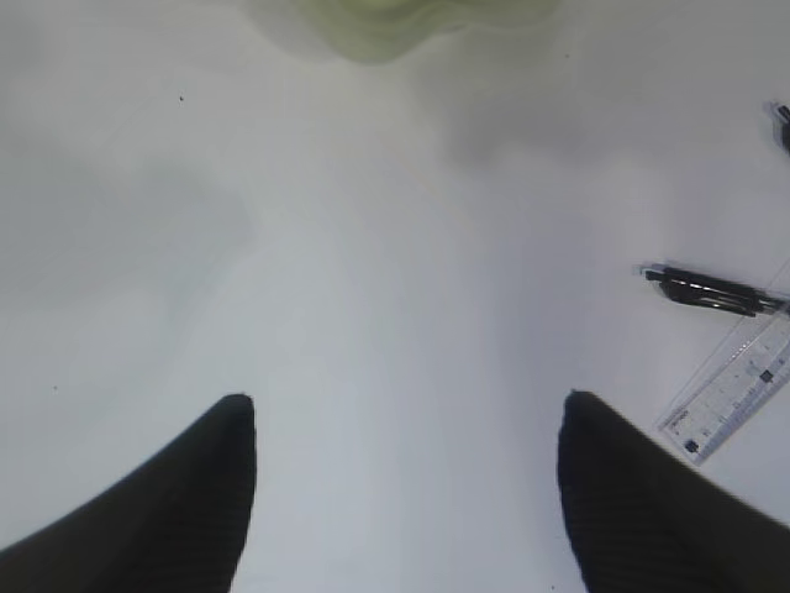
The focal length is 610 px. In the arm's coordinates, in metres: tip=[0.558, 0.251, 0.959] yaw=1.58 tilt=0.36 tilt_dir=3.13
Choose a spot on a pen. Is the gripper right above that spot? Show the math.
Pen: at (693, 289)
Where the gripper would land: (398, 337)
Gap right in the image ≈ 0.144 m
Gap up in the image ≈ 0.026 m
Image right, in the arm's axes = (cos(yaw), sin(yaw)) = (cos(1.58), sin(1.58)) = (-0.009, 1.000)
Image up, in the arm's axes = (-sin(yaw), cos(yaw)) = (-1.000, -0.009)
Move = gap right × image right + gap up × image up = 0.144 × (-0.009, 1.000) + 0.026 × (-1.000, -0.009) = (-0.027, 0.144) m
Target = tip + move = (0.558, 0.251) + (-0.027, 0.144) = (0.531, 0.395) m
Length of the move = √((-0.027)² + 0.144²) = 0.147 m
Lined up (within 0.02 m)? 0.147 ≥ 0.02, so no
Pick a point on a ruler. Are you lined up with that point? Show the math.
Ruler: at (756, 373)
Where the gripper would land: (398, 337)
Gap right in the image ≈ 0.178 m
Gap up in the image ≈ -0.017 m
Image right, in the arm's axes = (cos(yaw), sin(yaw)) = (cos(1.58), sin(1.58)) = (-0.009, 1.000)
Image up, in the arm's axes = (-sin(yaw), cos(yaw)) = (-1.000, -0.009)
Move = gap right × image right + gap up × image up = 0.178 × (-0.009, 1.000) + (-0.017) × (-1.000, -0.009) = (0.015, 0.178) m
Target = tip + move = (0.558, 0.251) + (0.015, 0.178) = (0.573, 0.429) m
Length of the move = √(0.015² + 0.178²) = 0.179 m
Lined up (within 0.02 m)? 0.179 ≥ 0.02, so no
